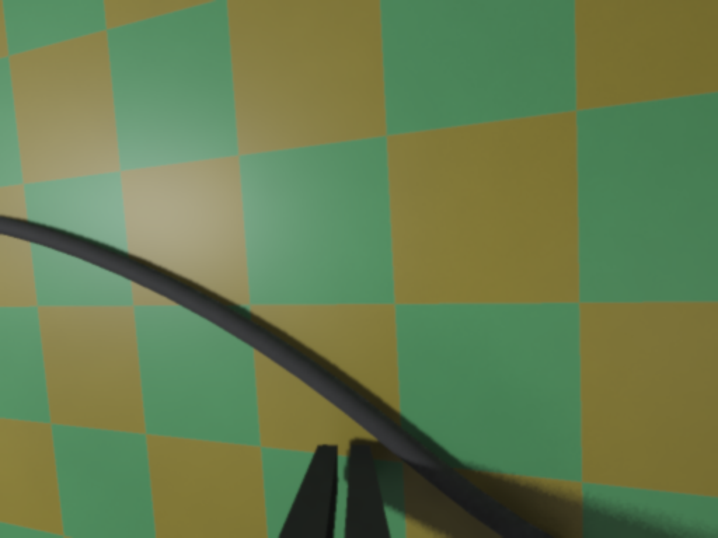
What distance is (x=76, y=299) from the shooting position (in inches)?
4.40

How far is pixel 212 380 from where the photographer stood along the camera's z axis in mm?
101

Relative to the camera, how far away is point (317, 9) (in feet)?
0.28

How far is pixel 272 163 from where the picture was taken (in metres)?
0.09

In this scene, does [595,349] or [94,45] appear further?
[94,45]

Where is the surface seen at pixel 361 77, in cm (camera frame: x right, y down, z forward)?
(0.0, -4.1, 8.3)

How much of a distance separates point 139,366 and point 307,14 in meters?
0.10

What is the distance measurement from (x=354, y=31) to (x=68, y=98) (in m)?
0.08

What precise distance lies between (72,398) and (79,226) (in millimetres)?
51

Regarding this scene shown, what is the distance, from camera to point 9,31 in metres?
0.11

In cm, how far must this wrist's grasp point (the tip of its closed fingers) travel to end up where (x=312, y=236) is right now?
5.2

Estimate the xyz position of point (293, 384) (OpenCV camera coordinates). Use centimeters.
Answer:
(-1.6, 2.8, 9.4)

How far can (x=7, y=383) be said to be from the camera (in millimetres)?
123

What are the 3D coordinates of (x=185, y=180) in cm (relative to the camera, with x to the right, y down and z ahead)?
(-4.3, -2.2, 9.8)

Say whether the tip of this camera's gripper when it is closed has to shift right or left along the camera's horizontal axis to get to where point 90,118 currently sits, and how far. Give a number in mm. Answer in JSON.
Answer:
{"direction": "left", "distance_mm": 68}

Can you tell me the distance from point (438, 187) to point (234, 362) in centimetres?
6.4

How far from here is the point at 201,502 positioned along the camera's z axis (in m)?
0.10

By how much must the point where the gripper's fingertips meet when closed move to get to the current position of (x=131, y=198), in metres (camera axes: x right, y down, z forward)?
(-0.057, -0.062, 0.014)

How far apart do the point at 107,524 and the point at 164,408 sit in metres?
0.04

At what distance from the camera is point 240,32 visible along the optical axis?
90mm

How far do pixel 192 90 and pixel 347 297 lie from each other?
0.06m

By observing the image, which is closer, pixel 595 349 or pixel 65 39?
pixel 595 349

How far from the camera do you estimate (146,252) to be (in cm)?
10.3
